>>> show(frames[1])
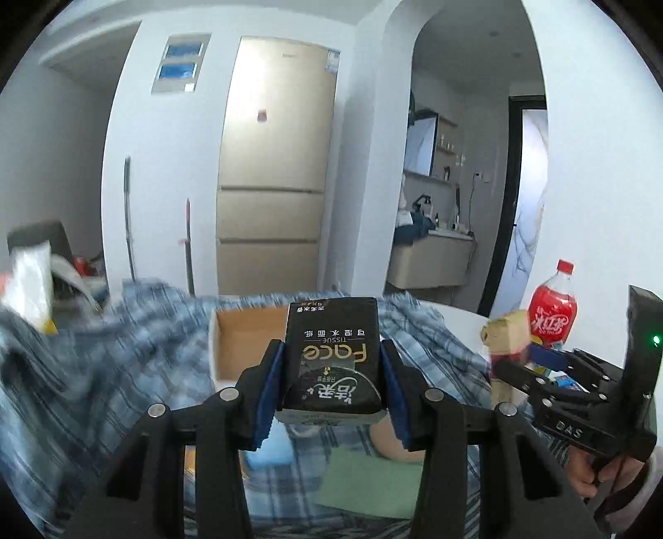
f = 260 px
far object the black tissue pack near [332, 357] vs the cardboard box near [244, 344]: The cardboard box.
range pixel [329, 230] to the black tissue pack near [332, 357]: 70.4 in.
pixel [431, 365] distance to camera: 14.7 in.
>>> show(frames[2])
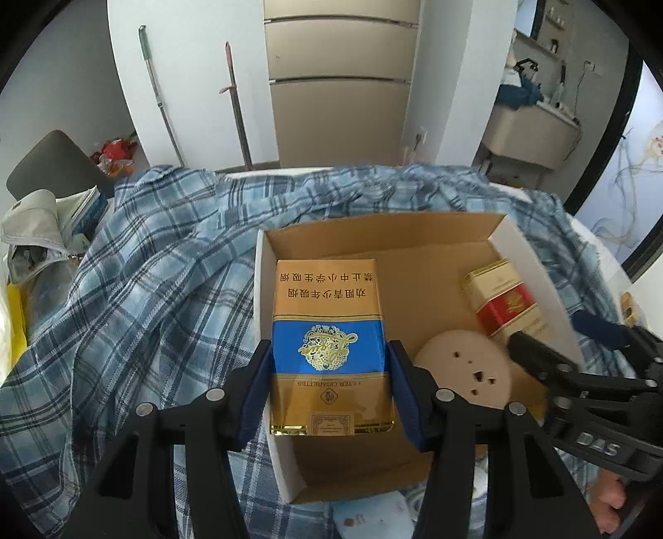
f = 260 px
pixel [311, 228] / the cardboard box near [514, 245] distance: 7.9 in.
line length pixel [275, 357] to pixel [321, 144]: 40.1 in.
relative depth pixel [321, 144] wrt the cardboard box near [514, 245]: 28.8 in.
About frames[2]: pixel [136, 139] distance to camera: 80.7 in.
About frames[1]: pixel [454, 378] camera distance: 13.4 in.
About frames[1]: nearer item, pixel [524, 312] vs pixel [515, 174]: Pixel [524, 312].
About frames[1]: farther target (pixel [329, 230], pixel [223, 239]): Pixel [329, 230].
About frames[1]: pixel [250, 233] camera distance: 45.6 in.
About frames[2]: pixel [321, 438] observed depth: 5.6 in.
